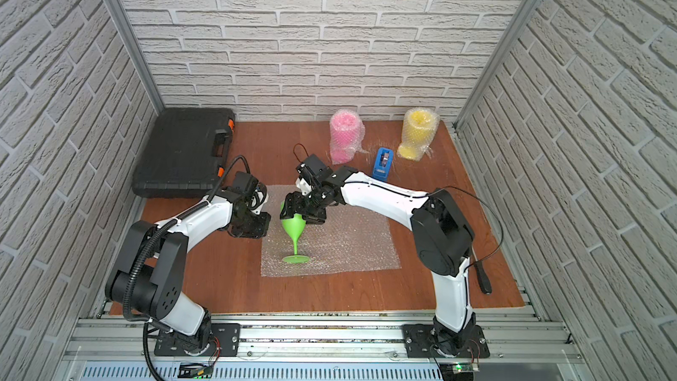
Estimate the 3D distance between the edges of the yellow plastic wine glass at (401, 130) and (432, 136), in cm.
9.7
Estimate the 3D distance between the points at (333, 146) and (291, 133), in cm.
19.6
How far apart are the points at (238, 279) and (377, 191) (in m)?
0.490
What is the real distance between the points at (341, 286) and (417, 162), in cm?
52.5
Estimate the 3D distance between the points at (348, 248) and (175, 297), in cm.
54.4
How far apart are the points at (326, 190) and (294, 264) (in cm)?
30.9
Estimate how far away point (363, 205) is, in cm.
63.4
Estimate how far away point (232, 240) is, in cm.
91.8
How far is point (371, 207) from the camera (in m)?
0.611
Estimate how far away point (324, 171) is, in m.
0.746
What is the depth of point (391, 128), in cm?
121.9
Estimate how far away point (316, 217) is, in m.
0.828
